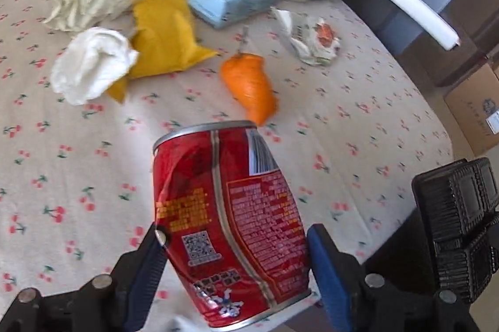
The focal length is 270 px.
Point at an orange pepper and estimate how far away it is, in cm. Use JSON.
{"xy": [249, 86], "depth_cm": 19.9}
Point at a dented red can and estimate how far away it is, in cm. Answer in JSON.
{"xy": [231, 218], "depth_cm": 9.9}
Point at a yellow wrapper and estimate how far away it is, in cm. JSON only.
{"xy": [161, 38], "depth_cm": 20.6}
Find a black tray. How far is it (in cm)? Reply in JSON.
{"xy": [460, 222], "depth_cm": 13.1}
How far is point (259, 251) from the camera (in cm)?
9.7
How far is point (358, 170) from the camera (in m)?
0.23
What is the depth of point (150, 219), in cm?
17.5
